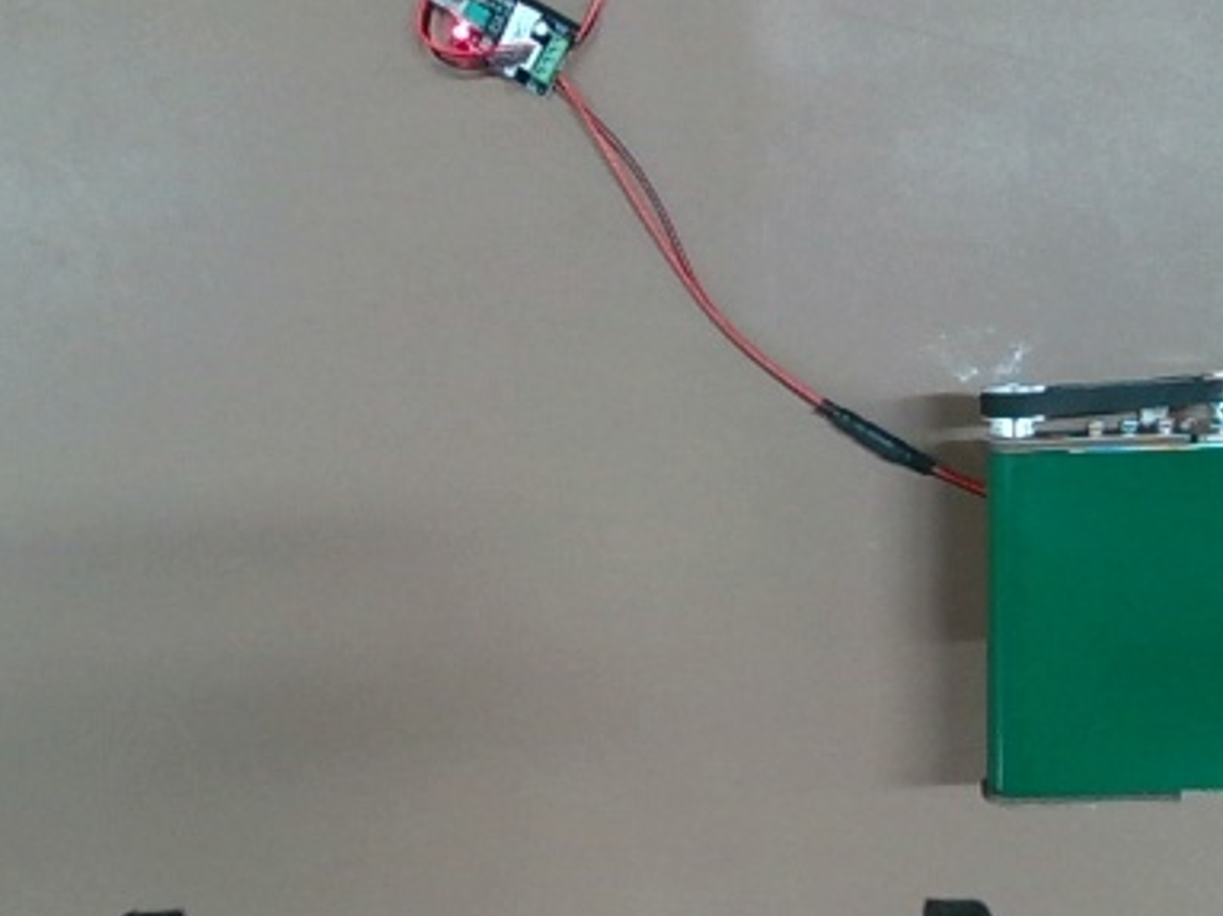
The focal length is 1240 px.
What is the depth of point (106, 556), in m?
0.595
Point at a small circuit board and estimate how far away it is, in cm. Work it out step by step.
Location: (528, 36)
Edges: (460, 5), (561, 61)
Size in pixels = √((561 − 460)² + (61 − 5)²) = 115 px
Actual size ≈ 5.1 cm
Depth = focal length × actual size / size in pixels = 1240 × 5.1 / 115 = 55.0 cm
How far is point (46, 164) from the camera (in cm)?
56.8
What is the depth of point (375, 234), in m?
0.569
